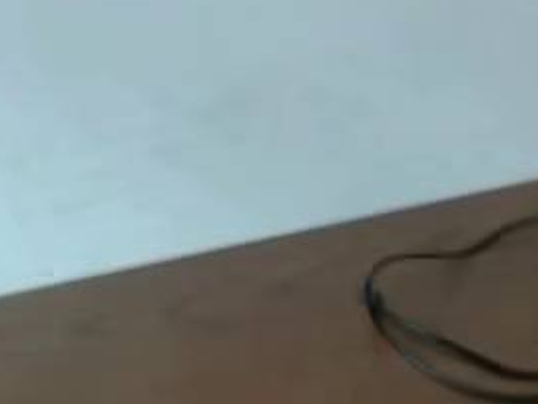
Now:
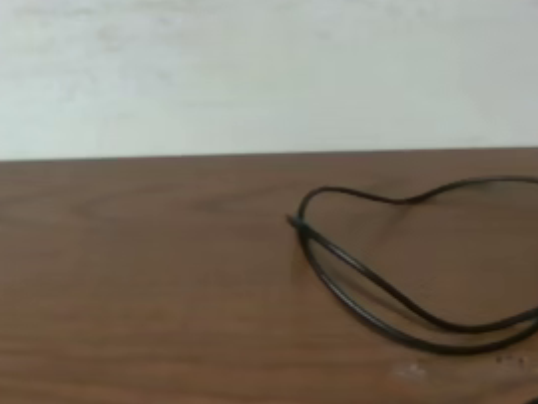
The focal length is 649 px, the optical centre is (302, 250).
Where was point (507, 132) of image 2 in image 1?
out of view
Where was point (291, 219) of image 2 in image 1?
[361, 298]
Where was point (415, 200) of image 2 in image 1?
[475, 249]
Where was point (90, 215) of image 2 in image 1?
[176, 316]
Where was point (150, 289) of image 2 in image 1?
[240, 381]
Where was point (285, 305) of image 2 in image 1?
[367, 377]
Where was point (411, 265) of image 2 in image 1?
[481, 317]
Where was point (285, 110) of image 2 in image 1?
[337, 183]
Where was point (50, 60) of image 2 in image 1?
[118, 180]
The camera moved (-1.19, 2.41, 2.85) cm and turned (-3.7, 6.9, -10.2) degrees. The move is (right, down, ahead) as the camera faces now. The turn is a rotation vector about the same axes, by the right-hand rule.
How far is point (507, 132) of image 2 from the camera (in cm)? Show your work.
Same point in image 1: out of view, so can't triangulate
Depth by eye ≈ 58.4 cm
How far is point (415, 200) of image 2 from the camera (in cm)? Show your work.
Same point in image 1: (475, 249)
Lens distortion: small
With the camera's turn undone = (475, 249) rotated by (3.7, -6.9, 10.2) degrees = (395, 231)
Shift in y = 231 − 200 = 31 px
Pixels from centre = 231 − 250 = -19 px
Depth = (focal length × move down − pixels from centre × move ahead) ÷ shift = (649 × 2.41 − (-19) × 2.85) ÷ 31 = (1564.09 − (-54.15)) ÷ 31 = 1618.24 ÷ 31 = 52.2 cm
